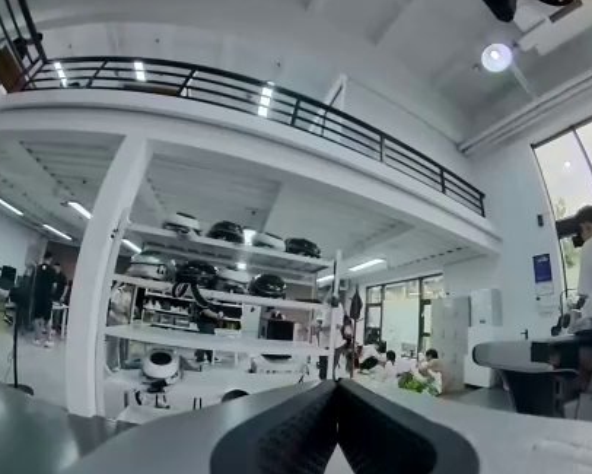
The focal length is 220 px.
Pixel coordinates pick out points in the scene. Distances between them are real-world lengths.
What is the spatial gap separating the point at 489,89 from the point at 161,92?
222.78 inches

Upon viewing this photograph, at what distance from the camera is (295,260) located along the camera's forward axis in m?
2.015

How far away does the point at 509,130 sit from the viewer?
289.3 cm

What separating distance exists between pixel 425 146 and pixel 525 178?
198.2cm

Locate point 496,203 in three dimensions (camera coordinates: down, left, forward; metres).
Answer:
(-0.768, -3.690, 3.130)

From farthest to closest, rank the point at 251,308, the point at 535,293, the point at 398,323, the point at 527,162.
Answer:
the point at 251,308, the point at 398,323, the point at 527,162, the point at 535,293

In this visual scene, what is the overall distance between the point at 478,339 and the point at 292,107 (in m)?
4.444

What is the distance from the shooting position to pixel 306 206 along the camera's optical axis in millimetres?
2993

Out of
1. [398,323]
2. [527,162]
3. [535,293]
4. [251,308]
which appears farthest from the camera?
[251,308]

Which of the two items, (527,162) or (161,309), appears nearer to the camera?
(527,162)

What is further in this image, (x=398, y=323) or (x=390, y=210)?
(x=398, y=323)

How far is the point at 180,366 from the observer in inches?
66.58

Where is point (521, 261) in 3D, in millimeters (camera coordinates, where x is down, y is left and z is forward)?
(290, -3653, 2474)

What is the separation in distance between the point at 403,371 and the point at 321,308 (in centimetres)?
152.6

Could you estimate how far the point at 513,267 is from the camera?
257.5cm

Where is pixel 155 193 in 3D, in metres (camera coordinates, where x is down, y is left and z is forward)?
(-0.703, 2.163, 3.238)

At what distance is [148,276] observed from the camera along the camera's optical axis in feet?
5.289

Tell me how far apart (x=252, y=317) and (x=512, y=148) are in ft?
24.156

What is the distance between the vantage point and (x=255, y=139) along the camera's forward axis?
6.822 ft

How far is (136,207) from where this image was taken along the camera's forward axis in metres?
3.381

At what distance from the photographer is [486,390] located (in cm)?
213.6

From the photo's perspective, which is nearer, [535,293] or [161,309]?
[535,293]

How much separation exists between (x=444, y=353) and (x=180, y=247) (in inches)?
176.28
